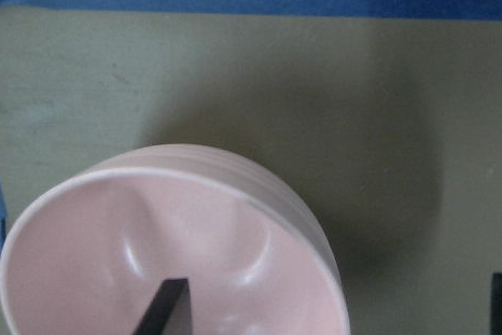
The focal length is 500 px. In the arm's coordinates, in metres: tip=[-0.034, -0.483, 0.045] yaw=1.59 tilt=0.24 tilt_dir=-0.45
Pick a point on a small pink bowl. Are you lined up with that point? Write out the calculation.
Small pink bowl: at (158, 213)
Spot straight below the gripper: (338, 288)
Error right in the image: about -0.077 m
Error up in the image: about 0.000 m
Image right, in the arm's axes = (cos(yaw), sin(yaw)) = (cos(1.59), sin(1.59)) = (-0.019, 1.000)
Image up, in the arm's axes = (-sin(yaw), cos(yaw)) = (-1.000, -0.019)
Move = error right * image right + error up * image up = -0.077 * (-0.019, 1.000) + 0.000 * (-1.000, -0.019) = (0.001, -0.077) m
New position = tip + move = (-0.034, -0.483) + (0.001, -0.077) = (-0.033, -0.560) m
Distance to move = sqrt(0.001^2 + (-0.077)^2) = 0.077 m
Lined up (within 0.02 m)? 0.077 >= 0.02, so no
